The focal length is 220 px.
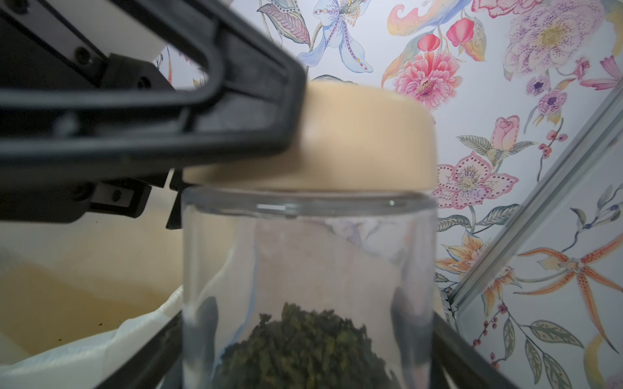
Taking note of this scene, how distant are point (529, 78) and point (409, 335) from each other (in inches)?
23.88

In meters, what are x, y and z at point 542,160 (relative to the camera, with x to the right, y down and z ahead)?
(0.520, -0.052, 0.474)

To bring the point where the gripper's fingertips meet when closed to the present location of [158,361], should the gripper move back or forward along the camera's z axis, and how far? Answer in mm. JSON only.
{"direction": "back", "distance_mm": 35}

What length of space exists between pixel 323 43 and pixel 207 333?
1.962 ft

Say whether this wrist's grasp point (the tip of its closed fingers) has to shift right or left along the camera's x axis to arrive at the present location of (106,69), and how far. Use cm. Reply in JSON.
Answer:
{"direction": "left", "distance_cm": 8.6}

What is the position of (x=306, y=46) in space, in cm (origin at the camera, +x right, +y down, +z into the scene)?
(0.5, -32.7, 54.6)

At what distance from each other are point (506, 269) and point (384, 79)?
52.7 centimetres

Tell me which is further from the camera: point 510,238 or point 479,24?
point 510,238

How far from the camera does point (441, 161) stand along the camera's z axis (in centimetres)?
53.6

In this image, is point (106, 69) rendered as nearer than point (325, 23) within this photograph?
Yes

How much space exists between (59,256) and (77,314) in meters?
0.099

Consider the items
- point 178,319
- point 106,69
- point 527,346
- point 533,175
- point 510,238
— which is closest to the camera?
point 178,319

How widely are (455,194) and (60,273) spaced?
75.8cm

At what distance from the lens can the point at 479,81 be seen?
1.505ft

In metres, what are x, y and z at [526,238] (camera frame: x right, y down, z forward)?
(0.519, 0.114, 0.507)

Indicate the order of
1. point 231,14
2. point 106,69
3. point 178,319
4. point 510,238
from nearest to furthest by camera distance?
point 231,14, point 178,319, point 106,69, point 510,238

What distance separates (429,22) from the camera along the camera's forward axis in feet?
1.482

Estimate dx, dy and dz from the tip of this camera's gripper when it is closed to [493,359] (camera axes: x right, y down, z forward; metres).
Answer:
(0.427, 0.314, 0.398)

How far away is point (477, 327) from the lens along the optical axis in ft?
1.855

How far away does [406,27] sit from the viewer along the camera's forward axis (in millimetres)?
467

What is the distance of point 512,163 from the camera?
0.491 metres

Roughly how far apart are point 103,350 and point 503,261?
0.750 metres

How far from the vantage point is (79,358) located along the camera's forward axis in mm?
125

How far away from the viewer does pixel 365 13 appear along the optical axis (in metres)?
0.482

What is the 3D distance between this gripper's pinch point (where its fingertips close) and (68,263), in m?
0.375

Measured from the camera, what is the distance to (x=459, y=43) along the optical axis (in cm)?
44.8

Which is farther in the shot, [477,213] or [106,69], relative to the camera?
[477,213]
